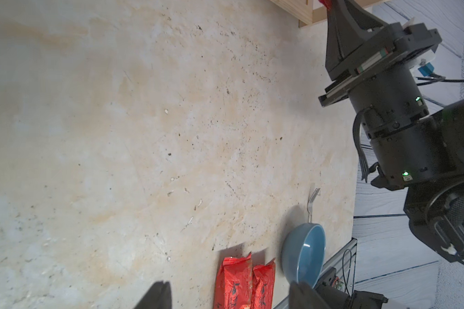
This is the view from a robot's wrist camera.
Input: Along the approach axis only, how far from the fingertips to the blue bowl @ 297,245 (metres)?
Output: 0.221 metres
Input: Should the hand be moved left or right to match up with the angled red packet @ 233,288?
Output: Right
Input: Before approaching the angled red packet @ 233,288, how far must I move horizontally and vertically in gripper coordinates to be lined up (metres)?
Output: 0.012 metres to the right and 0.183 metres down
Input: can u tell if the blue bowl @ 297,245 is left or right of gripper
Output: Right
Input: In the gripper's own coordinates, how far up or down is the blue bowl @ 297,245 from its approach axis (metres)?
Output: 0.211 metres down
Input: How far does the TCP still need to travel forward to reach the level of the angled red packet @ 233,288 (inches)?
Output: 5.1 inches
